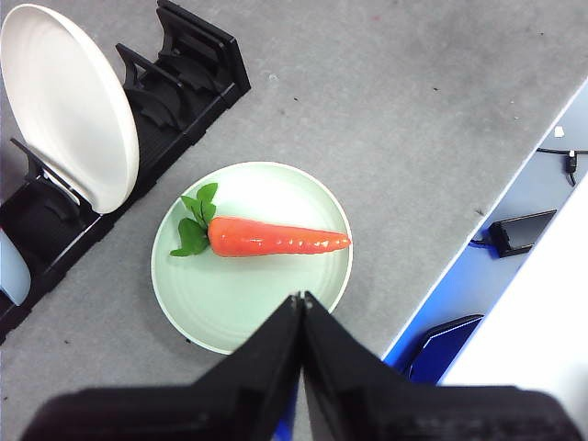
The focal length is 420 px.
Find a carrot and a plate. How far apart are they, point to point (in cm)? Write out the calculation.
Carrot: pixel (233, 236), depth ≈ 39.8 cm
Plate: pixel (217, 299), depth ≈ 42.1 cm
Offset in the image plane ≈ 6.7 cm
Depth offset = 42.1 - 39.8 = 2.3 cm
Total distance = √(offset in the image plane² + depth offset²) = √(6.7² + 2.3²) = 7.1 cm
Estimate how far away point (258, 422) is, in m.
0.068
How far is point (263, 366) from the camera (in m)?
0.085
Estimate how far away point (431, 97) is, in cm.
49.0
